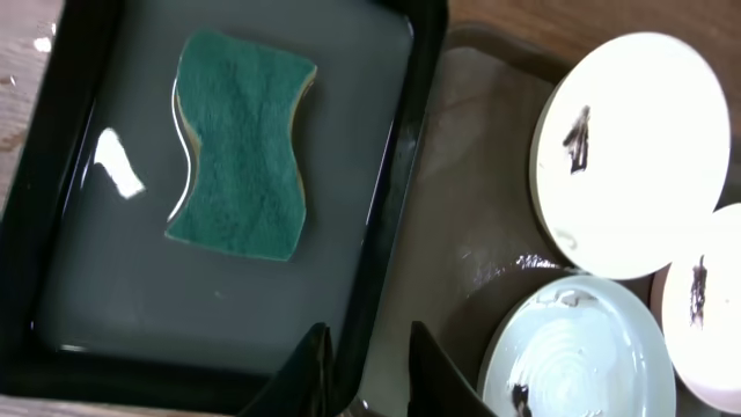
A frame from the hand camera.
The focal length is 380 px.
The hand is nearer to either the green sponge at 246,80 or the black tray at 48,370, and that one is the green sponge.
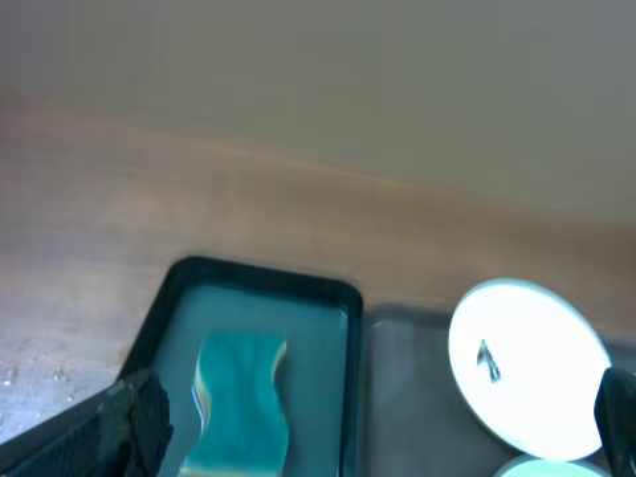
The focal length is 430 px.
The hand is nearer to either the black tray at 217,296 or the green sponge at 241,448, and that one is the green sponge.
